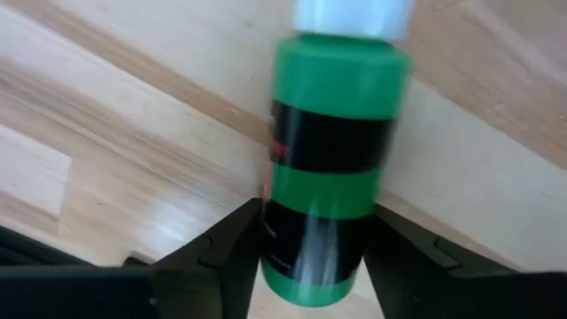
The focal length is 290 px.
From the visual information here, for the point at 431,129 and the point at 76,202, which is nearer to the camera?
the point at 431,129

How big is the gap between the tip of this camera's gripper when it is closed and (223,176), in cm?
3.7

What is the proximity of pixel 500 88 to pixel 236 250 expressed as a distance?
9.4cm

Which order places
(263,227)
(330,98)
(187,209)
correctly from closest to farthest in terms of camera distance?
(330,98)
(263,227)
(187,209)

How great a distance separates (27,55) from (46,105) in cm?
1.8

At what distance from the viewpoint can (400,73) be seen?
0.069 meters

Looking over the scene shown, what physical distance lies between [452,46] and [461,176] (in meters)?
0.047

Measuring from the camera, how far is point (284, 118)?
0.073 meters

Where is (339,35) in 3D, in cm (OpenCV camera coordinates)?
(1.5, -3.3, 7.5)

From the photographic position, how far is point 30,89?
103 mm

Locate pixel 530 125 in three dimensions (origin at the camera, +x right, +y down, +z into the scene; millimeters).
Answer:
(82, -12, 95)

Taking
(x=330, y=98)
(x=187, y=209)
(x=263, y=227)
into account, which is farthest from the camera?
(x=187, y=209)

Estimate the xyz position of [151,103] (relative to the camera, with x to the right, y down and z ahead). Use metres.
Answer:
(-0.047, -0.021, 0.102)

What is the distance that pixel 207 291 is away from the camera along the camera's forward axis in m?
0.052

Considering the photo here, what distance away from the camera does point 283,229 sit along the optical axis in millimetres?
81

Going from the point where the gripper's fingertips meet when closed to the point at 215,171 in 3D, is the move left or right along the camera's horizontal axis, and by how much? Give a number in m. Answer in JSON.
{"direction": "left", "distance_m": 0.037}

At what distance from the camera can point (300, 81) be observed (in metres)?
0.067

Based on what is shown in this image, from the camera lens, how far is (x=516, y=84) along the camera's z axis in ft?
0.293

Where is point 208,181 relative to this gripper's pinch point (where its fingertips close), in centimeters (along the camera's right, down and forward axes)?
(-4.0, -1.1, 0.6)

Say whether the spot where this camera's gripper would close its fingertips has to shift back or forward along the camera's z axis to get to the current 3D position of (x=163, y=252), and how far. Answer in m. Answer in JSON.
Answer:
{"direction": "forward", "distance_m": 0.025}

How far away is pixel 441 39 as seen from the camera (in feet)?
0.281

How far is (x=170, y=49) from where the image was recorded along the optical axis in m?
0.093

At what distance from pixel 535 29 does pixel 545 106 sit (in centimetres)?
2.5

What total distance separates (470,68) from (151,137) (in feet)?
0.364

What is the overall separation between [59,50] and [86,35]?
12 millimetres

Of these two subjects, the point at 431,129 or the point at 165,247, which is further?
the point at 165,247

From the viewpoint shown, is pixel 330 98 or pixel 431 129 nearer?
pixel 330 98
